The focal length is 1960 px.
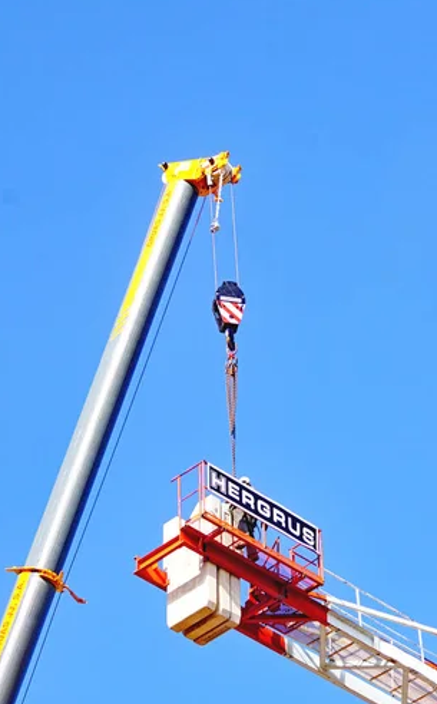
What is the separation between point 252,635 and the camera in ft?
184

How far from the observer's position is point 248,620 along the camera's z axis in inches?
2179

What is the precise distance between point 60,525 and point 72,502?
0.68 metres

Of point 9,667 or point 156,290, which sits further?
point 156,290

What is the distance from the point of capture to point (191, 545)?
53.0 m

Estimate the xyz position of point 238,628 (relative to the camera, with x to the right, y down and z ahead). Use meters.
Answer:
(0.57, 7.82, 55.40)

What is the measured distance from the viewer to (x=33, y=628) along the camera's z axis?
4978 centimetres

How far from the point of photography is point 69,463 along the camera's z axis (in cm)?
5234

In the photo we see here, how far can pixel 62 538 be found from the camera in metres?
51.0

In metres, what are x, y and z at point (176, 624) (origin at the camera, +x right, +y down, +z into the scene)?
(-1.12, 7.36, 53.01)

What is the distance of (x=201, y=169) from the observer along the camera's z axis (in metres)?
61.1

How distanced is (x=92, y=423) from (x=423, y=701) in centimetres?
1413

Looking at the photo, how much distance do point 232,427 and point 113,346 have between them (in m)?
4.36

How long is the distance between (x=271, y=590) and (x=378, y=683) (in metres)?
6.64

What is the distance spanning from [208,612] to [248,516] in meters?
3.05

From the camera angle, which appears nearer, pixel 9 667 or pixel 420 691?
pixel 9 667

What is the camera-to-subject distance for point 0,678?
48.4 m

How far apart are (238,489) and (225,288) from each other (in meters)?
8.74

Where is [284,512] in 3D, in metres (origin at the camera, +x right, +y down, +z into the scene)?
(1.81, 4.41, 53.86)

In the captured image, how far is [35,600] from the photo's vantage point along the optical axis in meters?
50.1
